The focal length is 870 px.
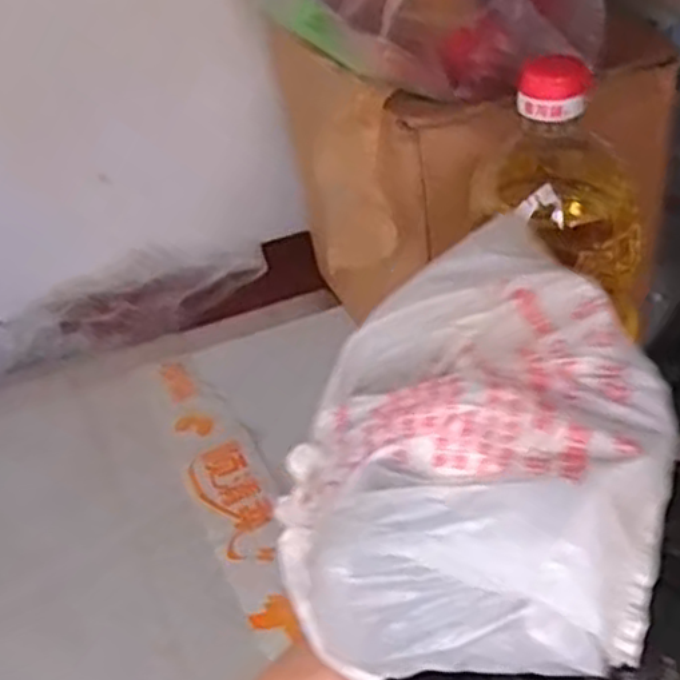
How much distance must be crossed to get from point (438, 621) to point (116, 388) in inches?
20.73

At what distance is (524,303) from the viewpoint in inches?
14.28

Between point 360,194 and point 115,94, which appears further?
point 115,94

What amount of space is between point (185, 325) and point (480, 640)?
1.934ft

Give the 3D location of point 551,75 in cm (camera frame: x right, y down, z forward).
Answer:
(10.5, -12.8, 44.3)

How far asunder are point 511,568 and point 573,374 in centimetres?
9.8

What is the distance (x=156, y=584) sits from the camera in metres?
0.588

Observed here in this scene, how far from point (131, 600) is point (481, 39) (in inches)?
16.12

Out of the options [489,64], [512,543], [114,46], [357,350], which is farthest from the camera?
[114,46]

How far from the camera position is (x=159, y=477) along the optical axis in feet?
2.200

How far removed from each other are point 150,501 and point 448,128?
13.18 inches

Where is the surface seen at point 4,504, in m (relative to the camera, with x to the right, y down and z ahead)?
(-0.239, 0.122, 0.667)

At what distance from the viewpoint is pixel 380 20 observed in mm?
505

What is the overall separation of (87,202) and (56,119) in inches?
2.89

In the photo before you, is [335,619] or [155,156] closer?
[335,619]

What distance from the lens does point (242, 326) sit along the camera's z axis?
836 millimetres

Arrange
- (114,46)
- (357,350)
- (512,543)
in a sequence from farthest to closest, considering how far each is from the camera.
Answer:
1. (114,46)
2. (357,350)
3. (512,543)

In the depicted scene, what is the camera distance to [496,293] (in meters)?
0.365

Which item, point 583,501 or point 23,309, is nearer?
point 583,501

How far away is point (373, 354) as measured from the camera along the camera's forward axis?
37.7cm

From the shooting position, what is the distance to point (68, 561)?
612 millimetres

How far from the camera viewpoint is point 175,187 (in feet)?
2.954

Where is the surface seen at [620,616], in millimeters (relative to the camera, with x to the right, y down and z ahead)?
(94, 93, 274)
